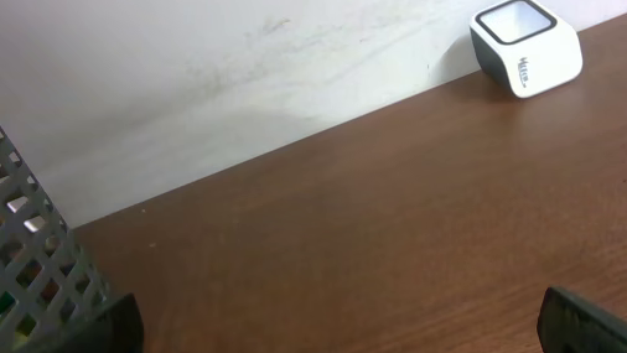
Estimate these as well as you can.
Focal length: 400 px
measured depth of the scanner at pixel [524, 46] - 44.9 cm.
the spot at [467, 204] camera distance - 36.3 cm.
the spot at [466, 249] camera depth - 32.1 cm.
the spot at [263, 1] camera depth - 54.8 cm.
